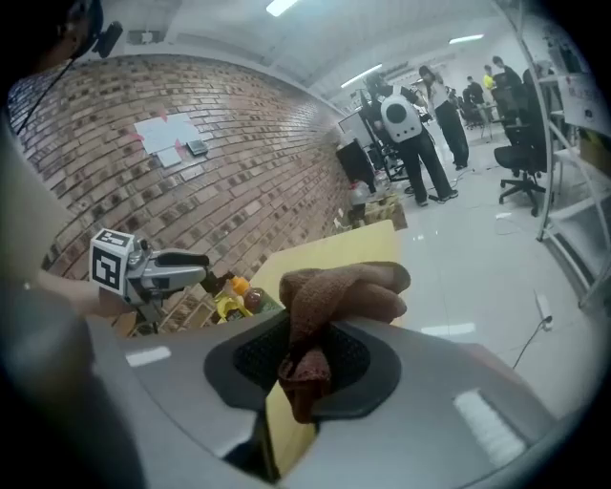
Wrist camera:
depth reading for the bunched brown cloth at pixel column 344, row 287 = 3.3 inches
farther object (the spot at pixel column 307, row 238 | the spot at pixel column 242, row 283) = the spot at pixel column 307, row 238
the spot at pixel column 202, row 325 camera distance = 17.2 inches
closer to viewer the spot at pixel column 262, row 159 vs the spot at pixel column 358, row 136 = the spot at pixel column 262, row 159
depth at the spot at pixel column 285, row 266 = 21.9 inches
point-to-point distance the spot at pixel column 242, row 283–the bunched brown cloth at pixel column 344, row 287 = 9.6 inches
